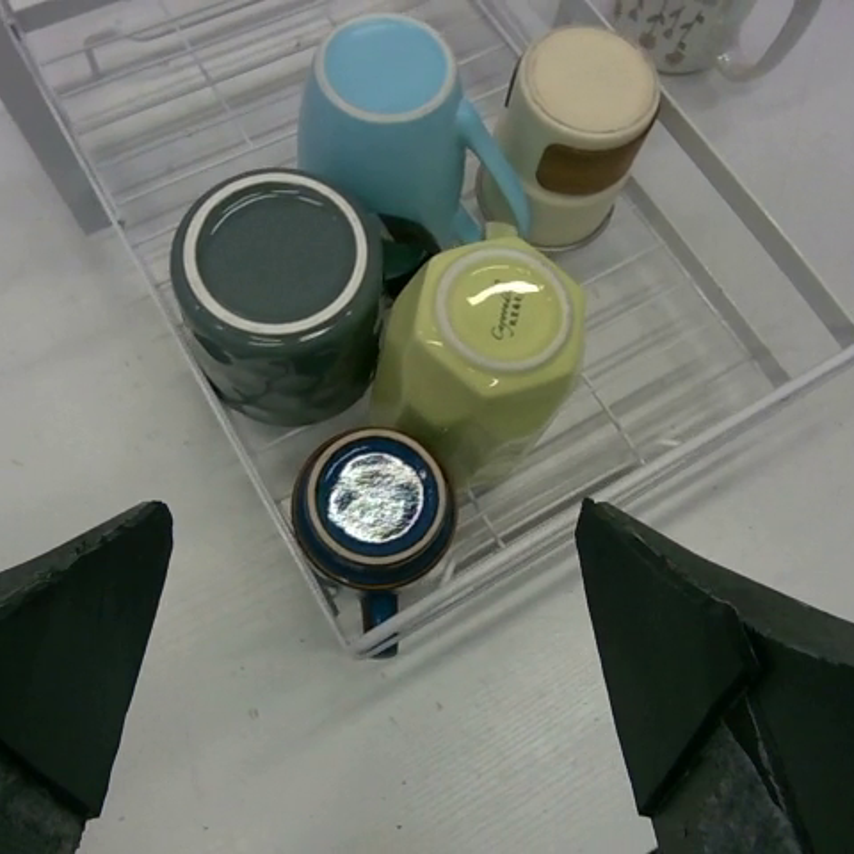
<question>Suppose the image were accidentally flipped horizontally. Would the tan cup at pixel <582, 98> then show up to the right or left of the dark green cup at pixel <274, 257>?
1: left 2: right</question>
<answer>1</answer>
<question>To set a cup down right next to the dark green cup at pixel <274, 257>, which side of the image should it go on, left or right?
1: left 2: right</question>
<answer>1</answer>
<question>To move the tan cup at pixel <582, 98> away from the middle of the image, do I slide it right or left?
1: right 2: left</question>
<answer>1</answer>
